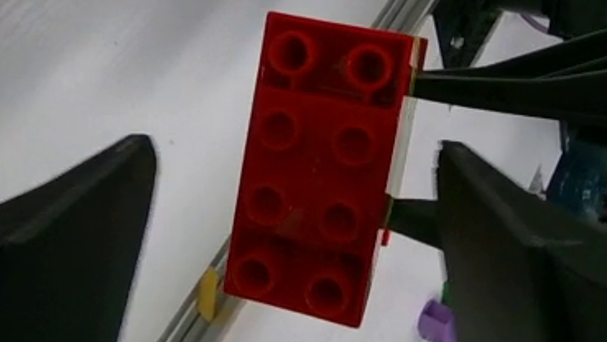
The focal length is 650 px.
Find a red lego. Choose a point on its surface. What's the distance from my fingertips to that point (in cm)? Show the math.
Where the fingertips would meet: at (286, 154), depth ≈ 14.9 cm
Red lego: at (333, 87), depth ≈ 13.6 cm
Forward = object depth - fingertip depth = 13.6 - 14.9 = -1.3 cm
Right of the fingertips ≈ 1.0 cm
Down from the fingertips ≈ -1.5 cm
Total distance = sqrt(forward^2 + right^2 + down^2) = sqrt((-1.3)^2 + 1.0^2 + (-1.5)^2) = 2.2 cm
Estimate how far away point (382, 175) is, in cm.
13.5
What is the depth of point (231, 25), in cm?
33.6
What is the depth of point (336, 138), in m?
0.133
